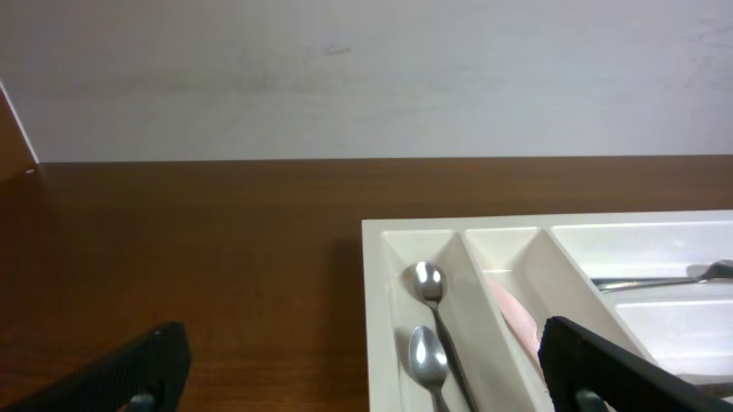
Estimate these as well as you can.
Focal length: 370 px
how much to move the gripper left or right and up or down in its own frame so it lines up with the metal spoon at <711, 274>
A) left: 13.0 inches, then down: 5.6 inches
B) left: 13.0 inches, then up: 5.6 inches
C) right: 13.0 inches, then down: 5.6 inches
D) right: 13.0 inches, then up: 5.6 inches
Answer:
C
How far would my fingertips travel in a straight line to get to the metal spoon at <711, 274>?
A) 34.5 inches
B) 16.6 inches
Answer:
B
